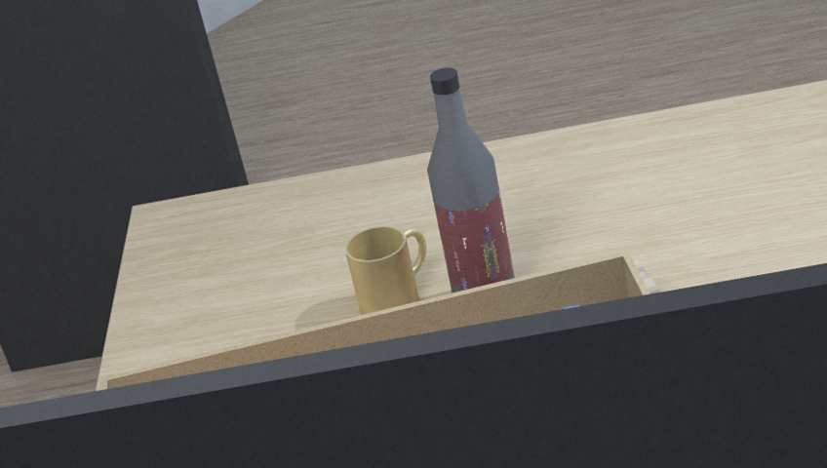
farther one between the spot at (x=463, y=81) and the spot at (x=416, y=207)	the spot at (x=463, y=81)
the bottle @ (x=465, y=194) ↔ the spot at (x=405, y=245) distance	0.4 feet
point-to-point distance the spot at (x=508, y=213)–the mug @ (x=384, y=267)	0.8 feet
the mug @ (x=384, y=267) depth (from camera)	5.7 feet
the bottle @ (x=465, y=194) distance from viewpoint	5.5 feet
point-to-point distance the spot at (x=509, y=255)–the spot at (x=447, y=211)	0.4 feet
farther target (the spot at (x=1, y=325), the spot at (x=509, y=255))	the spot at (x=1, y=325)
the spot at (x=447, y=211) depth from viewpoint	5.5 feet
